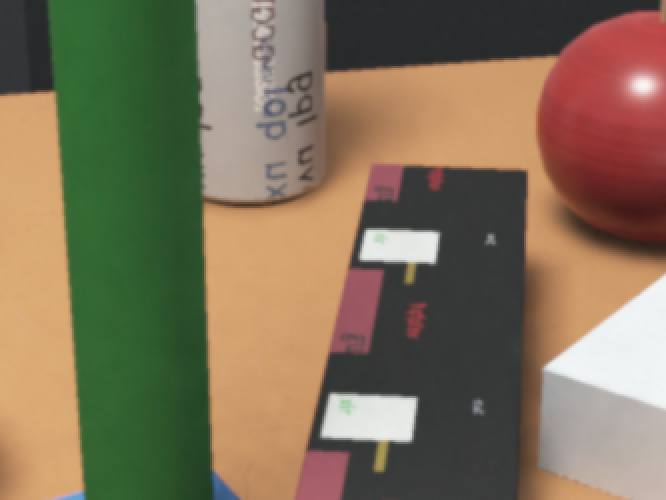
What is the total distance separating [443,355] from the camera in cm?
46.8

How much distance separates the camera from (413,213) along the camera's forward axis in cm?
54.7

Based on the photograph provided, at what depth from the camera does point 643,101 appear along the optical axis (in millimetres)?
575

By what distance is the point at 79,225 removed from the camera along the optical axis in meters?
0.39

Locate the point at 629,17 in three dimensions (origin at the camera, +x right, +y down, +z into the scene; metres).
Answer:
(0.097, -0.076, 0.605)

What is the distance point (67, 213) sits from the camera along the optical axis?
39.5cm

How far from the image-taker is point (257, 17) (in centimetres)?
61.0

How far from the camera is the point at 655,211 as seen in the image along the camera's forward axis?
1.919 ft

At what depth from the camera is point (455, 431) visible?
43.4 cm

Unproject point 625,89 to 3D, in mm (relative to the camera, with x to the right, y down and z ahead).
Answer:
(91, -50, 578)

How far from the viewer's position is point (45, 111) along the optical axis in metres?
0.73

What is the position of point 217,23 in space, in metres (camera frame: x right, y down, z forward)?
(-0.038, -0.074, 0.611)
